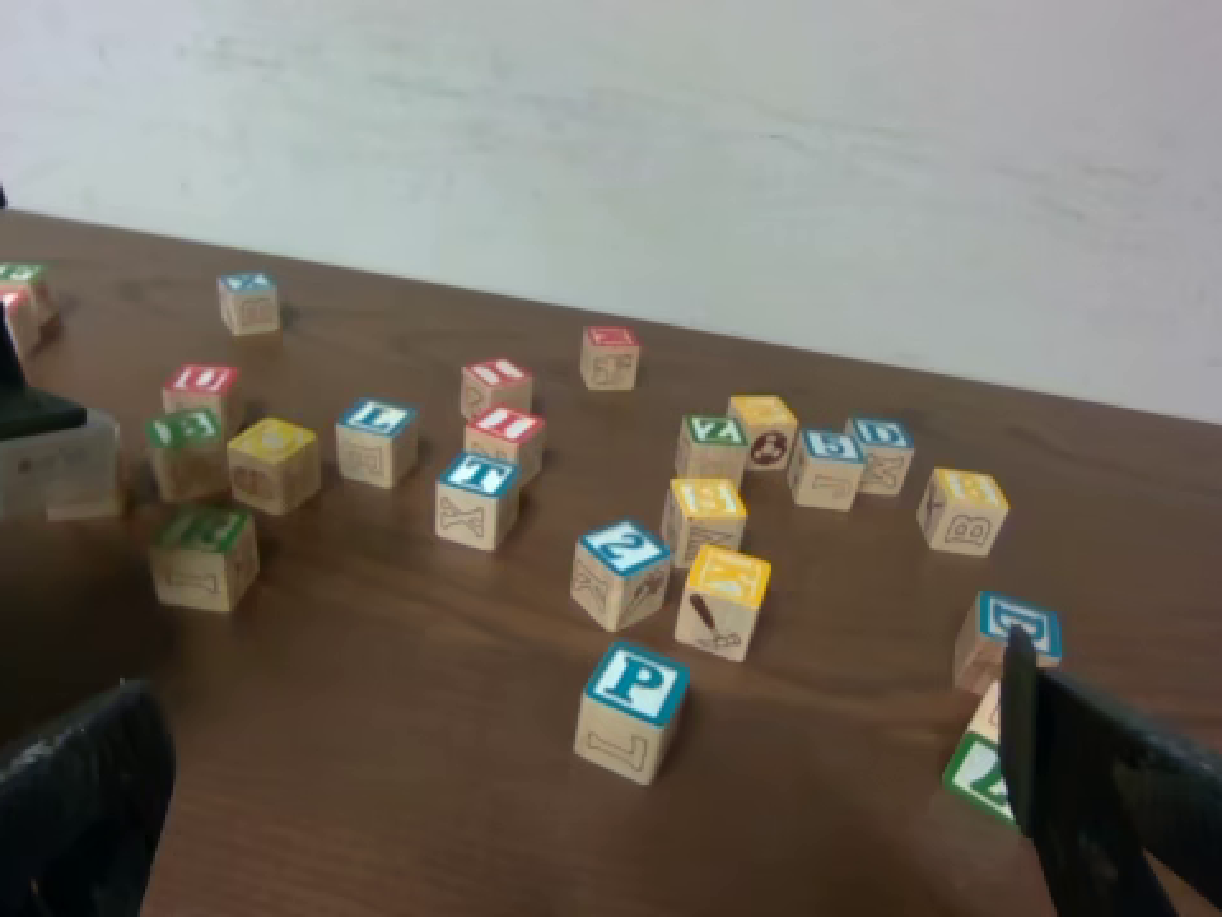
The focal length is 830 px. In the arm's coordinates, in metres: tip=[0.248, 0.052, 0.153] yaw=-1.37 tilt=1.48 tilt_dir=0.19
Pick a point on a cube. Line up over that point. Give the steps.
Cube: pixel (630, 709)
Spot straight below the gripper: below the picture
Error right in the picture ~ 0.026 m
Error up in the picture ~ 0.127 m
Picture right, in the arm's axes = (cos(yaw), sin(yaw)) = (cos(-1.37), sin(-1.37)) = (0.199, -0.980)
Picture up, in the arm's axes = (-sin(yaw), cos(yaw)) = (0.980, 0.199)
Move = error right * picture right + error up * picture up = 0.026 * (0.199, -0.980) + 0.127 * (0.980, 0.199) = (0.130, 0.000) m
Goal = tip + move = (0.248, 0.052) + (0.130, 0.000) = (0.378, 0.052) m
Length of the move = sqrt(0.130**2 + 0.000**2) = 0.130 m
Already lined up (within 0.02 m)? 0.130 >= 0.02, so no
